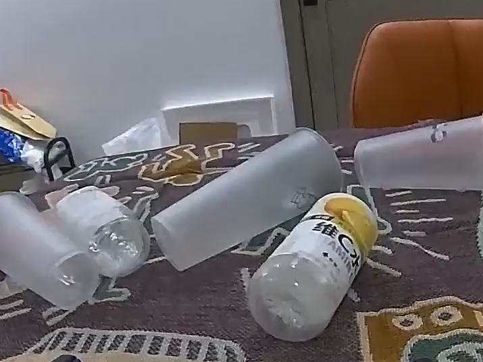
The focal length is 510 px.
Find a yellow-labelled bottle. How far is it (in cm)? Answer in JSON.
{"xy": [313, 265], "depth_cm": 32.9}
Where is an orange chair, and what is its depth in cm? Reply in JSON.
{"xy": [465, 74], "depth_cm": 90.1}
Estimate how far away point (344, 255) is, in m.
0.352
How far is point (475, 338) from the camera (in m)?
0.302
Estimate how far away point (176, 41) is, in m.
1.840
